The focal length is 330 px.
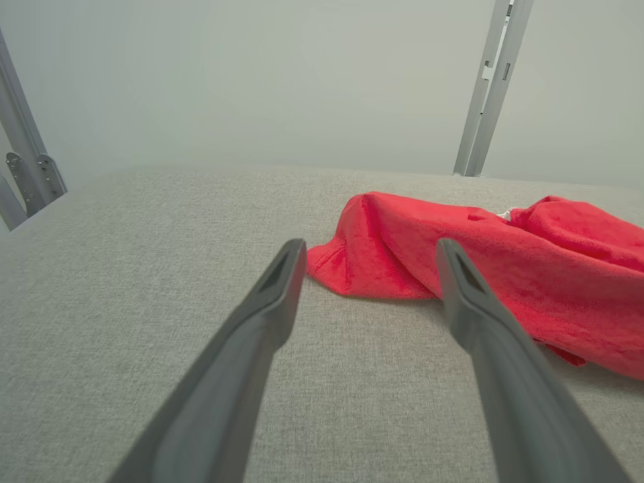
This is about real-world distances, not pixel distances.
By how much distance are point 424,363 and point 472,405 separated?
0.037 meters

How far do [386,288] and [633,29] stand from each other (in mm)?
825

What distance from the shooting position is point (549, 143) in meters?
0.723

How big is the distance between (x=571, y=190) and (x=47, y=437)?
1.948 ft

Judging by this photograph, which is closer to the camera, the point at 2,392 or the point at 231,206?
the point at 2,392

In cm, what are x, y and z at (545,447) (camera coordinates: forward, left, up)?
(5.0, -3.7, -3.4)

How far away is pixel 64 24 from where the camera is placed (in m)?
0.637

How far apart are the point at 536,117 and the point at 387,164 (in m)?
0.363

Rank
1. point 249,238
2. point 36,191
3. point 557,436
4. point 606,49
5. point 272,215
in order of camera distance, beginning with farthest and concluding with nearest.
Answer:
point 36,191, point 606,49, point 272,215, point 249,238, point 557,436

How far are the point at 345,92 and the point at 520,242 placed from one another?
601 mm

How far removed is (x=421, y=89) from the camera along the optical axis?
68.0 cm

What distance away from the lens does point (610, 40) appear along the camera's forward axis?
585mm

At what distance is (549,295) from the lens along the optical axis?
0.621ft

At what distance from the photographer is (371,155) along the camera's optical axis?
30.37 inches

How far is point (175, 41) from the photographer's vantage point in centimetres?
65.2

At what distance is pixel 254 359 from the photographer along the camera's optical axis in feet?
0.232

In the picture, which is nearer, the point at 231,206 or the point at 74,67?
the point at 231,206

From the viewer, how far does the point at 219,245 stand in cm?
30.6

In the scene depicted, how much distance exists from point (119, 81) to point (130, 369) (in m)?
0.705

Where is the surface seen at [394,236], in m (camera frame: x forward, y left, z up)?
(0.238, -0.053, 0.004)

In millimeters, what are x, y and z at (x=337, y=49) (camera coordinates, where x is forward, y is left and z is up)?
(647, -30, 389)

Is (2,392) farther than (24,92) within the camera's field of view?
No

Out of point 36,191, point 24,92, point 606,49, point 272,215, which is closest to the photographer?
point 272,215
